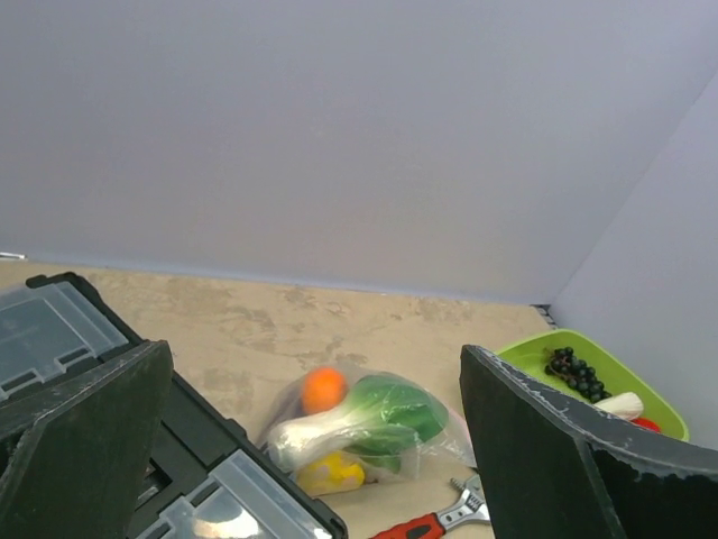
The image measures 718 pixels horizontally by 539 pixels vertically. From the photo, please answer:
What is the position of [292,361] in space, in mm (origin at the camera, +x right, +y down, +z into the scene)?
(-109, 148, 779)

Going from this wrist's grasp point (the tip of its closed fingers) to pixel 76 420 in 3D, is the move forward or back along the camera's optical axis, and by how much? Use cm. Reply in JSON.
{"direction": "back", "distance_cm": 5.7}

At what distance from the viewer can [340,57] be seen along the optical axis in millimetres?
725

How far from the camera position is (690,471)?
5.7 cm

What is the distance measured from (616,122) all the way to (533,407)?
1.003 meters

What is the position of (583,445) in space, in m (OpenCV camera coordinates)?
(0.035, 0.028, 0.077)

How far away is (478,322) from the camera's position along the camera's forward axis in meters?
1.044

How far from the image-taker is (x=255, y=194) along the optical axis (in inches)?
32.44

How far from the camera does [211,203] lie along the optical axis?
0.812 m

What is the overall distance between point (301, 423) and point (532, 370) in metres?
0.586

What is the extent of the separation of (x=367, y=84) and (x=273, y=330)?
0.429m

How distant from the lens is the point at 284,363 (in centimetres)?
77.1

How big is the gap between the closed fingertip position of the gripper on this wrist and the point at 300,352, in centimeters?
66.9

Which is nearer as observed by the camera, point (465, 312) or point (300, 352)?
point (300, 352)

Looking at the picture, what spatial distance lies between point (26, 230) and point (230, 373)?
0.410 meters

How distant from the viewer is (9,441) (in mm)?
72

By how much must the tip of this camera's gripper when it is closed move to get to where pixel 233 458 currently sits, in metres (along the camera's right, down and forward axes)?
(-0.089, 0.129, 0.242)

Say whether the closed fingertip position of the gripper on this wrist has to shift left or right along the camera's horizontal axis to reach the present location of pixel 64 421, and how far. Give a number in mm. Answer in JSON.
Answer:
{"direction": "left", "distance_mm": 40}

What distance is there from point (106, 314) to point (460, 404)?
0.588m

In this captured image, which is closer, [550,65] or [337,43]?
[337,43]

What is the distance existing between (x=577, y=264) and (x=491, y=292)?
0.702 feet

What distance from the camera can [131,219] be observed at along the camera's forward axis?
31.12 inches

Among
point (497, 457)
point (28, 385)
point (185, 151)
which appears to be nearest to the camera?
point (497, 457)

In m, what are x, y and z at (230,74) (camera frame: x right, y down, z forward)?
(-0.188, -0.284, 0.698)

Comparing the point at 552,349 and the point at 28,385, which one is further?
the point at 552,349

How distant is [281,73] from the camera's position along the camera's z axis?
71.5 centimetres

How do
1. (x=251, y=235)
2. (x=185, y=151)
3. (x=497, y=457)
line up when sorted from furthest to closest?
(x=251, y=235)
(x=185, y=151)
(x=497, y=457)
